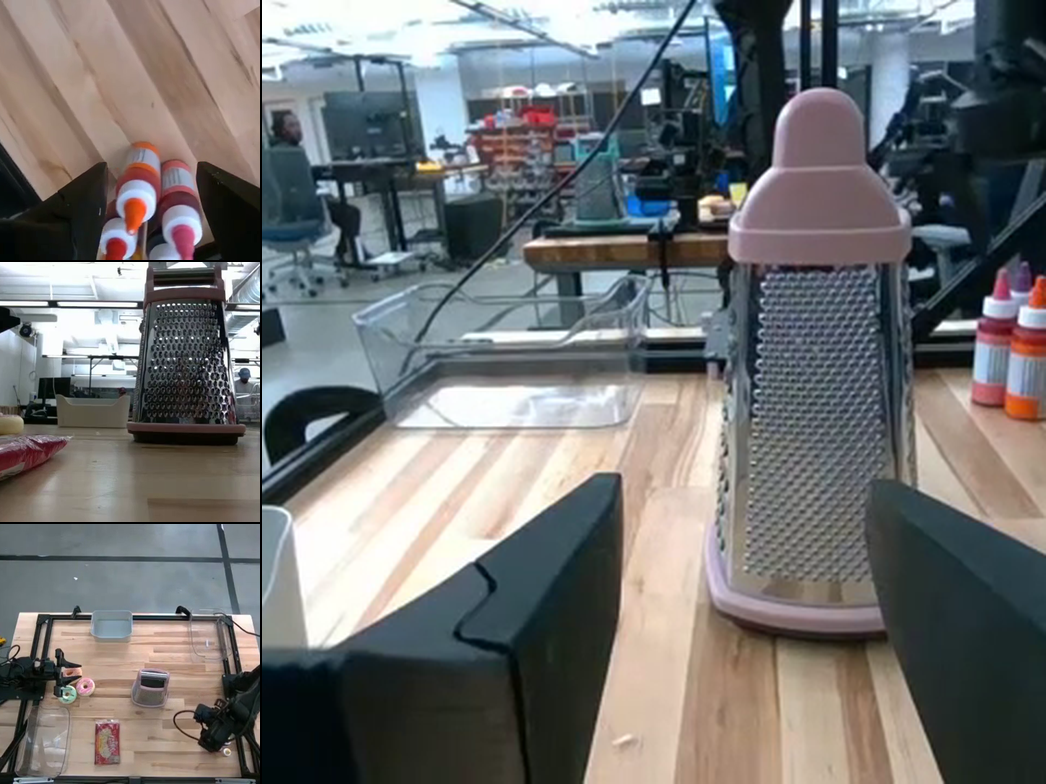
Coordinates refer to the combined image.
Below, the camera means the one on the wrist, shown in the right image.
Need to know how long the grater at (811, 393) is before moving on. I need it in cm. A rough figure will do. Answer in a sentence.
The overall length of the grater at (811, 393) works out to 25 cm.
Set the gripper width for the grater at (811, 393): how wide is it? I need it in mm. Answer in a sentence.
The grater at (811, 393) is approximately 84 mm in width.
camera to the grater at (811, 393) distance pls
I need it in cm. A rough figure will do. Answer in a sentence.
From the lens, the grater at (811, 393) is about 32 cm away.
